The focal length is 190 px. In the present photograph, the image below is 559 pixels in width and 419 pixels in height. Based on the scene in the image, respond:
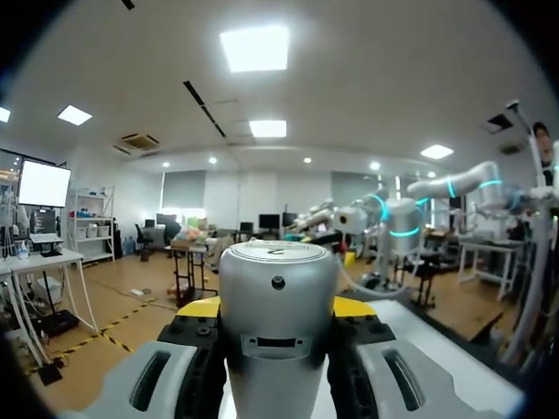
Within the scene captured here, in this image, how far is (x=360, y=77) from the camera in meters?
1.67

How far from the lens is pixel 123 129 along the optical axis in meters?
2.43

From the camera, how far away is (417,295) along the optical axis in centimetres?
196.3

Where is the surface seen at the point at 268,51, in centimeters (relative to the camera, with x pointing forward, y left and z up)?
(134.5, 10.1, 145.7)

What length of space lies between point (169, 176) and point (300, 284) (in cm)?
585.5

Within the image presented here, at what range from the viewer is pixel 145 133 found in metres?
2.80

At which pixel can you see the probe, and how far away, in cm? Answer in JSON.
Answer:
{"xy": [277, 305], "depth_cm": 6.6}

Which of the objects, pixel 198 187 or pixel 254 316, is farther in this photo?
pixel 198 187

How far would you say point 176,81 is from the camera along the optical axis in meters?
1.67

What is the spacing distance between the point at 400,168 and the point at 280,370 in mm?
5774

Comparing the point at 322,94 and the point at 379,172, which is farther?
the point at 379,172

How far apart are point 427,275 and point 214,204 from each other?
491.6cm

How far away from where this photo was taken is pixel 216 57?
1422 millimetres

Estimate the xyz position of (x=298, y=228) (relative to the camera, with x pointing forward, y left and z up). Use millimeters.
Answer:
(1837, -183, -179)

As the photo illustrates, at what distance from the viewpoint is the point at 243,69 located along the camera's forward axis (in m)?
1.60

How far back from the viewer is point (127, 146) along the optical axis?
3.18m

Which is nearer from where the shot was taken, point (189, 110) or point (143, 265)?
point (189, 110)

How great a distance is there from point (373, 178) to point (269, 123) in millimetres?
3572
